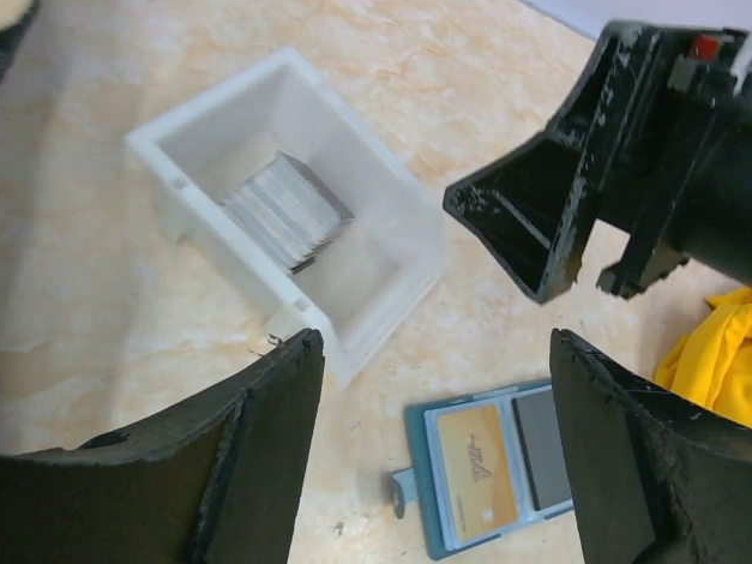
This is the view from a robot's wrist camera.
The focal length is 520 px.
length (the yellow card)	3.4 inches
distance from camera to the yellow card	14.6 inches
